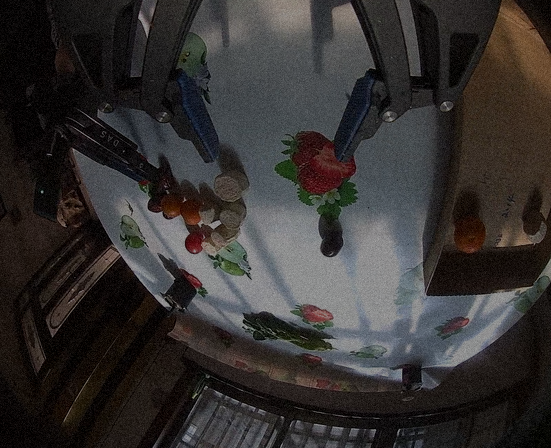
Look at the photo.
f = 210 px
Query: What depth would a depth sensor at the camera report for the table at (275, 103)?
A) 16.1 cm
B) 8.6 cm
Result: A
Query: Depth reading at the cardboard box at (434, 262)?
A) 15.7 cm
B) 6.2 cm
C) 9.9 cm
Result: A
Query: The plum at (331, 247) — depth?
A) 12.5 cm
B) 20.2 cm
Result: B
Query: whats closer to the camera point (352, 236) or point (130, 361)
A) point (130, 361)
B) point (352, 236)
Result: B
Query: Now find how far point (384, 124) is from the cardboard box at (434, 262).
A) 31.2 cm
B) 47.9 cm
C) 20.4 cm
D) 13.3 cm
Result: D
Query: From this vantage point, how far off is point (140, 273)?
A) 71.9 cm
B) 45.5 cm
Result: B
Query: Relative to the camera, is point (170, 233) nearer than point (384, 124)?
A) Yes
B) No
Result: B
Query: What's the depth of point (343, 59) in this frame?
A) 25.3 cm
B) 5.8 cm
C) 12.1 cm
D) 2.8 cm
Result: C
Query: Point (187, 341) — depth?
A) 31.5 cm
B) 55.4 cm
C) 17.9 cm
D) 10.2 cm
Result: B
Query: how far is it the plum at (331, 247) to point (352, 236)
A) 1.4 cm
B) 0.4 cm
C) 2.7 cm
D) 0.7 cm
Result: C
